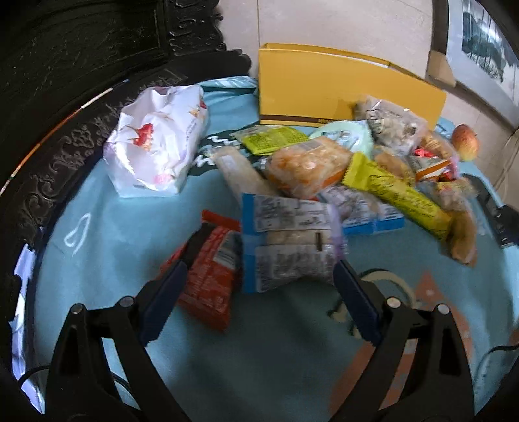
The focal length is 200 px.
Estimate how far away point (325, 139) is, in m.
0.190
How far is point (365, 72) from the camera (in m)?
0.199
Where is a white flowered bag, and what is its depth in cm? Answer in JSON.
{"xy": [159, 146], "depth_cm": 19.1}
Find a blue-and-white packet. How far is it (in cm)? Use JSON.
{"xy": [289, 247], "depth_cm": 12.9}
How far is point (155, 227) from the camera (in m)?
0.174
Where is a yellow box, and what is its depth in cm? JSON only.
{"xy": [344, 94], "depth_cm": 23.3}
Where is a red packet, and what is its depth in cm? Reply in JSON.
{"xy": [211, 269], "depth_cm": 12.0}
